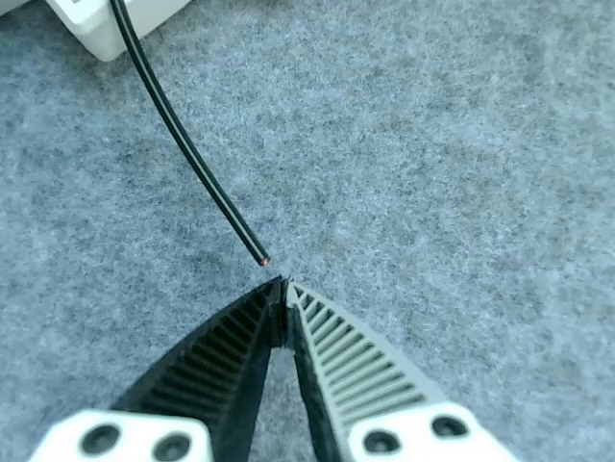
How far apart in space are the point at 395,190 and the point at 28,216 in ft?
0.428

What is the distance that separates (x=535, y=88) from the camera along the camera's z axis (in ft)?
0.525

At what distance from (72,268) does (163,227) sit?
0.112 ft

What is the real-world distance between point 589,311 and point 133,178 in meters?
0.167

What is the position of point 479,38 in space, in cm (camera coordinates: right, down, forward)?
(6.4, -7.2, 16.2)

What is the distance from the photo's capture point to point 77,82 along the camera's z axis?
6.26 inches

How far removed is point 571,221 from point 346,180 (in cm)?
8.1

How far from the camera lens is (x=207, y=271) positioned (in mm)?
152

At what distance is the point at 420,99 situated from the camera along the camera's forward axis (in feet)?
0.523

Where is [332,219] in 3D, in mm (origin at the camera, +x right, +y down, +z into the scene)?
(9, -4, 154)

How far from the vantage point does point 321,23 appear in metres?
0.163

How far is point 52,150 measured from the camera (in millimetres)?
156

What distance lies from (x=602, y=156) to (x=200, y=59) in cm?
15.1

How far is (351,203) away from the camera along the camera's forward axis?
154 mm

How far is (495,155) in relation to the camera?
0.515ft

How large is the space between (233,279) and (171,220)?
0.100 feet

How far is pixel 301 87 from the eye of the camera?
0.160 meters

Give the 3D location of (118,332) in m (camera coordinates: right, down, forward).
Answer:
(-0.065, 0.035, 0.149)
